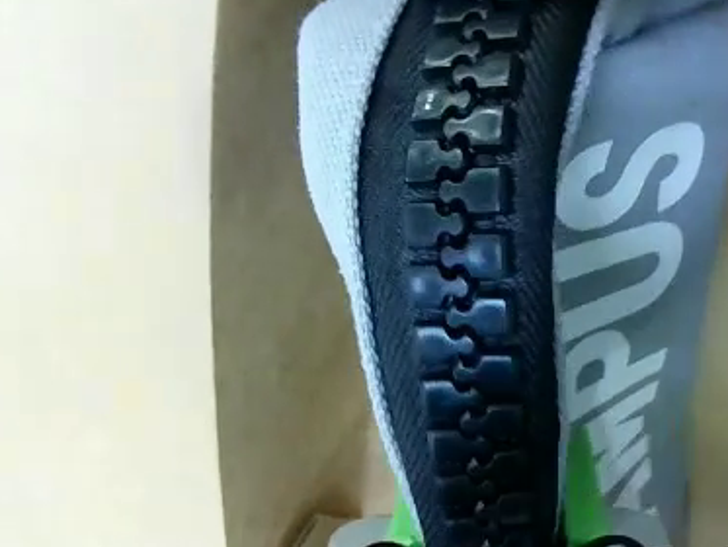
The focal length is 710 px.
the box at <69, 208> depth (from camera) (centimetres) = 16.1
distance from camera to the pale grey pouch at <652, 168> (centimetres) = 13.5
front-most of the spot at <547, 51>, the spot at <147, 491> = spot at <547, 51>
estimated depth of the spot at <588, 8> (centimetres) = 8.8
distance from the box at <69, 208> to the spot at <547, 51> (centimetres) = 12.1
